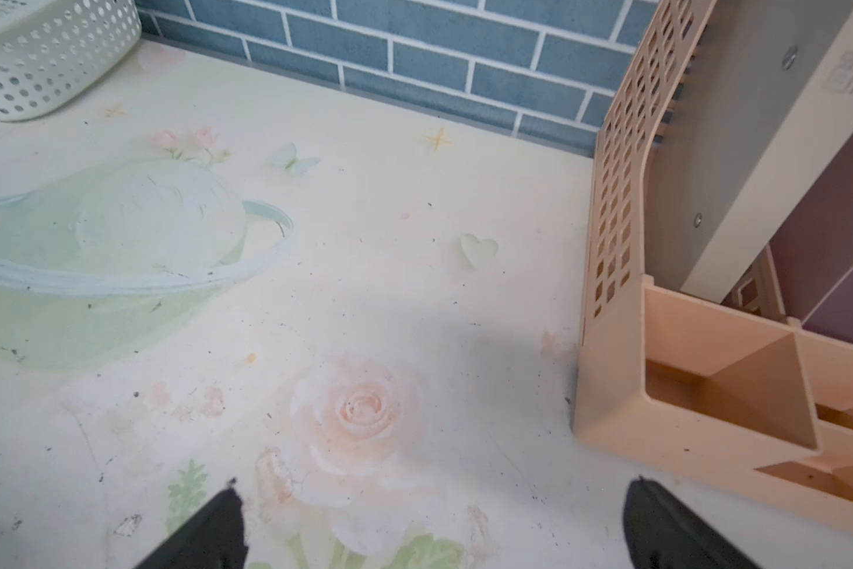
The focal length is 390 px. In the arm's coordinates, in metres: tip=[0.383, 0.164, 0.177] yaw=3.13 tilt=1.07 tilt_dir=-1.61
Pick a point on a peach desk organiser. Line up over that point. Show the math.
Peach desk organiser: at (839, 432)
Where the gripper would land: (409, 540)
Gap right in the image ~ 0.242 m
Gap up in the image ~ 0.049 m
Image right, in the arm's axes = (cos(yaw), sin(yaw)) = (cos(3.13), sin(3.13)) = (-1.000, 0.012)
Image up, in the arm's axes = (-sin(yaw), cos(yaw)) = (-0.012, -1.000)
Move = gap right * image right + gap up * image up = 0.242 * (-1.000, 0.012) + 0.049 * (-0.012, -1.000) = (-0.243, -0.046) m
Target = tip + move = (0.383, 0.164) + (-0.243, -0.046) = (0.140, 0.118) m
Distance to move = sqrt((-0.243)**2 + (-0.046)**2) = 0.247 m
Lined up before moving (within 0.02 m)? 0.247 >= 0.02, so no
